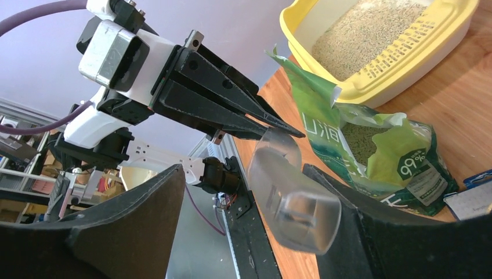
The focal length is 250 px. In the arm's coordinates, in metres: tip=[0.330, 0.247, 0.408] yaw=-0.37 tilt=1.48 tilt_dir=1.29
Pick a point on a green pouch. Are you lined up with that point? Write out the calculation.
Green pouch: pixel (376, 147)
Spot straight below the gripper: (418, 245)
Error right in the picture ≈ 0.039 m, after correcting for the viewing angle (in raw pixels, the point is left of the landing spot)
Error up in the picture ≈ 0.069 m
Picture right, in the arm's axes = (cos(yaw), sin(yaw)) = (cos(-0.37), sin(-0.37)) = (0.932, -0.362)
Picture up, in the arm's axes = (-sin(yaw), cos(yaw)) = (0.362, 0.932)
Move = error right · picture right + error up · picture up = 0.039 · (0.932, -0.362) + 0.069 · (0.362, 0.932) = (0.061, 0.050) m
Target = tip + move = (0.330, 0.247) + (0.061, 0.050) = (0.391, 0.297) m
Distance to move = √(0.061² + 0.050²) = 0.079 m
Lined up (within 0.02 m)? 0.079 ≥ 0.02, so no
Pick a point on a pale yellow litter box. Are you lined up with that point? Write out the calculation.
Pale yellow litter box: pixel (436, 32)
Spot straight below the gripper: (418, 245)
Error right in the picture ≈ 0.146 m
Error up in the picture ≈ 0.286 m
Picture right, in the arm's axes = (cos(yaw), sin(yaw)) = (cos(-0.37), sin(-0.37)) = (0.932, -0.362)
Picture up, in the arm's axes = (-sin(yaw), cos(yaw)) = (0.362, 0.932)
Move = error right · picture right + error up · picture up = 0.146 · (0.932, -0.362) + 0.286 · (0.362, 0.932) = (0.240, 0.214) m
Target = tip + move = (0.330, 0.247) + (0.240, 0.214) = (0.570, 0.461) m
Distance to move = √(0.240² + 0.214²) = 0.322 m
Lined up (within 0.02 m)? 0.322 ≥ 0.02, so no
